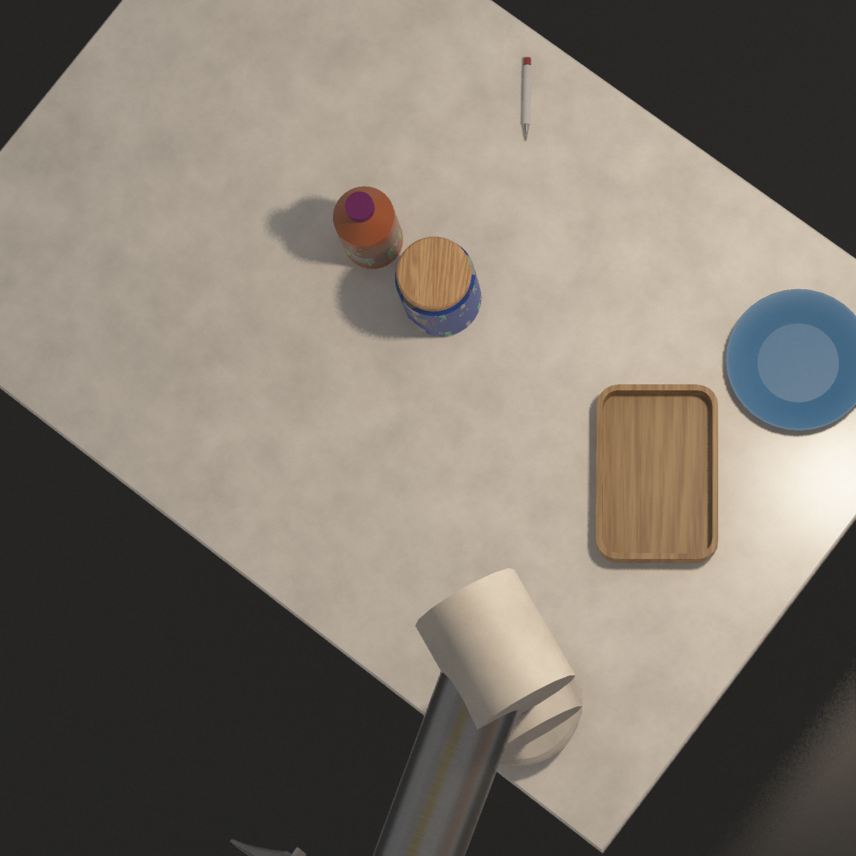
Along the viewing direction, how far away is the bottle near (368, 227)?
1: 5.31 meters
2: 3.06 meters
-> 2: 3.06 meters
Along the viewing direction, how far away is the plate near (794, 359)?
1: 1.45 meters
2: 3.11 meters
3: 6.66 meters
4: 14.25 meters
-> 2: 3.11 meters
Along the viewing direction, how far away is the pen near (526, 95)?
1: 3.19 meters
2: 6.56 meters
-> 1: 3.19 meters
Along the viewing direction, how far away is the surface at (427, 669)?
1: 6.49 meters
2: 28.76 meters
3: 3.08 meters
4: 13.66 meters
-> 3: 3.08 meters
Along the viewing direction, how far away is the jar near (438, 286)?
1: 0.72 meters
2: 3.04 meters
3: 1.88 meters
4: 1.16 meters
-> 2: 3.04 meters
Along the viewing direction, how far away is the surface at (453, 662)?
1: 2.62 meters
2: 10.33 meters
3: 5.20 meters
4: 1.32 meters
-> 1: 2.62 meters
